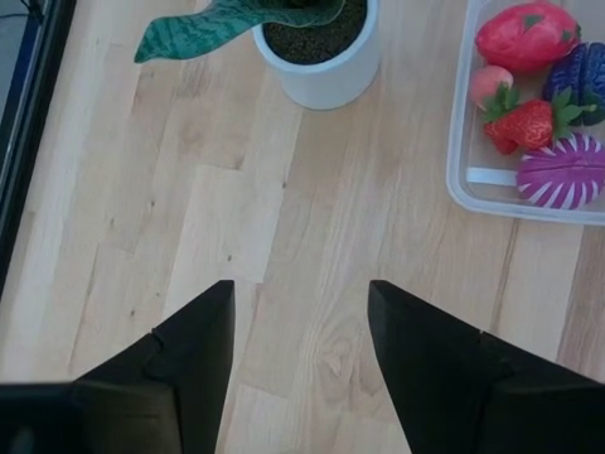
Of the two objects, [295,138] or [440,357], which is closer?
[440,357]

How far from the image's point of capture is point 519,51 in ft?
1.003

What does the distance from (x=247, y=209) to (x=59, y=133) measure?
24.8 cm

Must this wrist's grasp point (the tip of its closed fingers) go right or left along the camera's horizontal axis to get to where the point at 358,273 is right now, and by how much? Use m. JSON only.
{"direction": "right", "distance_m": 0.046}

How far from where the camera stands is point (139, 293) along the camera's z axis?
0.398 meters

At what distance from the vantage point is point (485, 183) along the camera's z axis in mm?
340

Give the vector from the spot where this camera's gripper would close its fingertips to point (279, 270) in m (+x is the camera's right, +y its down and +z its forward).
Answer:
(-0.023, 0.019, 0.260)

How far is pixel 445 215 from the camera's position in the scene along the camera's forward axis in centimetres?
34.5

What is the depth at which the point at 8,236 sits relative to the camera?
43.4 cm

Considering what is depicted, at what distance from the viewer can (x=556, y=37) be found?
29.9 cm

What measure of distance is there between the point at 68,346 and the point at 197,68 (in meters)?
0.321

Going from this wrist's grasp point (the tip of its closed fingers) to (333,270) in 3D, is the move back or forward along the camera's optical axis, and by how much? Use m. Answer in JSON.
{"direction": "forward", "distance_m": 0.250}

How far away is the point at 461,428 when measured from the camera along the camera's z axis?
0.222ft

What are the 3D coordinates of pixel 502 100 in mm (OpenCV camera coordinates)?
(147, -94, 316)

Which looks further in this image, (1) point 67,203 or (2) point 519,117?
(1) point 67,203

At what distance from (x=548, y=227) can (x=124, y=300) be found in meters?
0.385

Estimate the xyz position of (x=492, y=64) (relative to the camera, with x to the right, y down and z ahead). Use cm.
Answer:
(14.3, -12.3, 32.3)

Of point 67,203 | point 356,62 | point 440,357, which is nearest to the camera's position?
point 440,357

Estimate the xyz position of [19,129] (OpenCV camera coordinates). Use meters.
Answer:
(-0.318, -0.110, 0.430)

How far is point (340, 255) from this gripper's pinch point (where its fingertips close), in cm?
25.2

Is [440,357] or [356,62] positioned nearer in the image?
[440,357]

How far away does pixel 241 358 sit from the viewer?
36.9cm

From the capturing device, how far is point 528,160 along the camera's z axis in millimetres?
303

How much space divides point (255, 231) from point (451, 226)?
0.169 m

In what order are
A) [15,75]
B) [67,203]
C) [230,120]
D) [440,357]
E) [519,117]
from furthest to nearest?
[15,75]
[67,203]
[230,120]
[519,117]
[440,357]

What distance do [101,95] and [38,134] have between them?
0.293 feet

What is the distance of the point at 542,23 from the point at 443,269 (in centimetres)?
18.9
